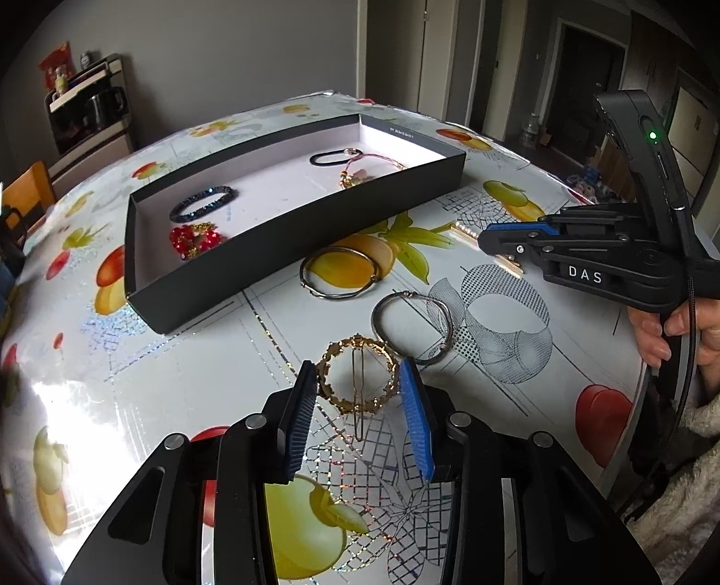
Guess how far pixel (418, 206) is from the lens. Answer: Approximately 24.1 cm.
Depth of pixel (516, 159) from the viewer? Answer: Approximately 35.4 cm.
Which is further into the scene, pixel (225, 189) or pixel (578, 404)? Answer: Pixel (225, 189).
